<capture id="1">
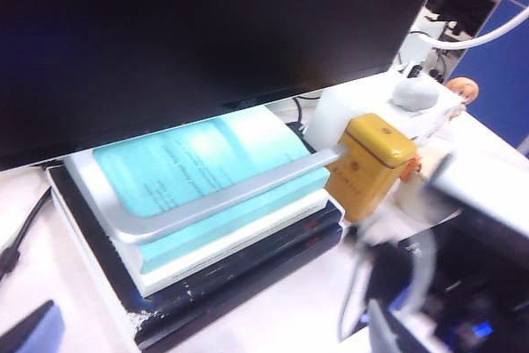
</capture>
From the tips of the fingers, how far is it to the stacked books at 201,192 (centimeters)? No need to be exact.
32 centimetres
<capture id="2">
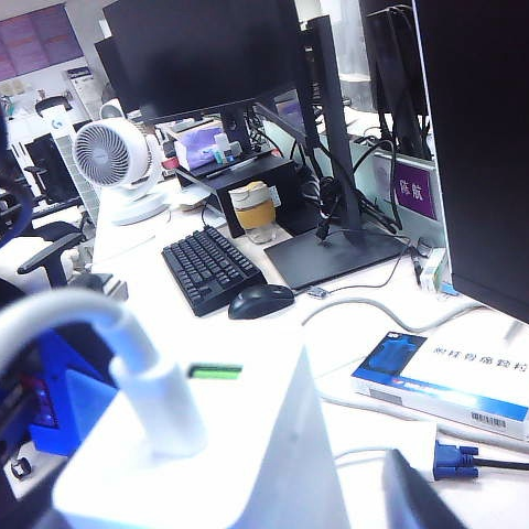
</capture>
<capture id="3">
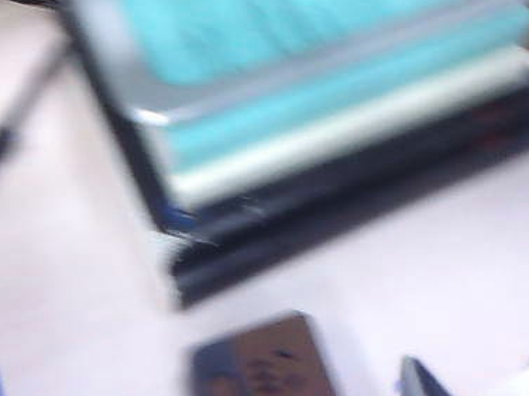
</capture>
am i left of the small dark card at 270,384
yes
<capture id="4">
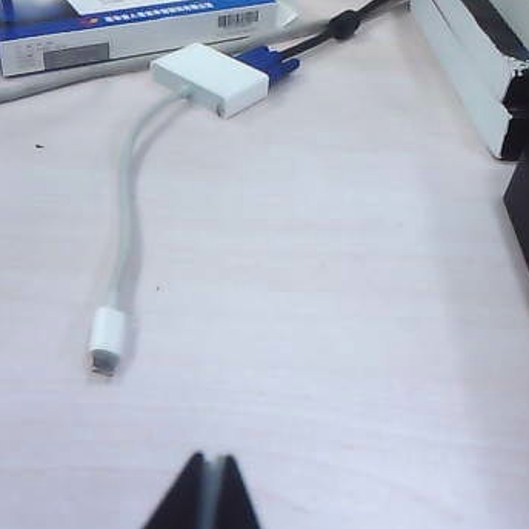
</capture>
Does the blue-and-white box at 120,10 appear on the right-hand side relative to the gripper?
no
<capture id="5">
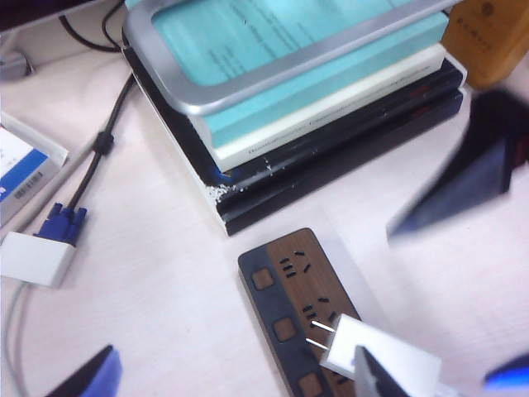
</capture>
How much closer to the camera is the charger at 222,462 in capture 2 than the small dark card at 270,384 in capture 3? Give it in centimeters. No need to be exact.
25 centimetres
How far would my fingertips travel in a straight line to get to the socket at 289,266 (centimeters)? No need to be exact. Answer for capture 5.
21 centimetres
